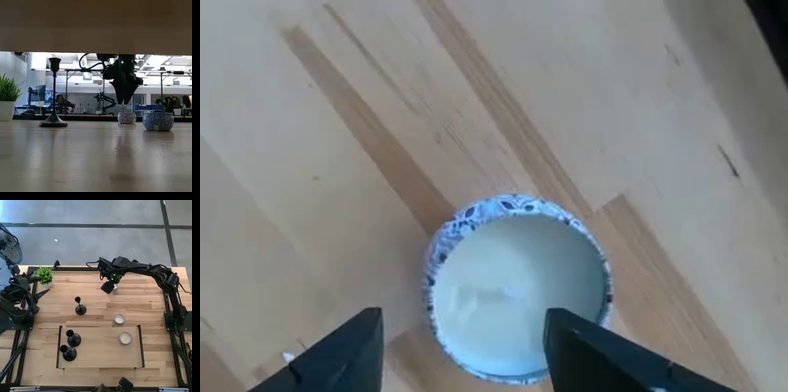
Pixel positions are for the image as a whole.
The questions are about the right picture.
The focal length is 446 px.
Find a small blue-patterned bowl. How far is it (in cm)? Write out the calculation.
Position in the image: (515, 285)
Endpoints: (441, 345), (582, 225)
Size in pixels = √((582 - 441)² + (345 - 225)²) = 185 px
True size ≈ 5.8 cm
Depth = focal length × true size / size in pixels = 446 × 5.8 / 185 = 14.0 cm
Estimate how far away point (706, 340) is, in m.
0.185
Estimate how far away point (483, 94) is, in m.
0.158
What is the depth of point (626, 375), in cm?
7.0
